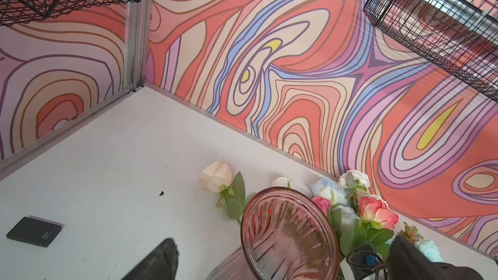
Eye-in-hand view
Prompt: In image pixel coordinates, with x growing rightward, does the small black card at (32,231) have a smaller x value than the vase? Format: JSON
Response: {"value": "yes"}

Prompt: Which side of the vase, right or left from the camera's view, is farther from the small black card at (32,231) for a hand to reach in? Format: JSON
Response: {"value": "right"}

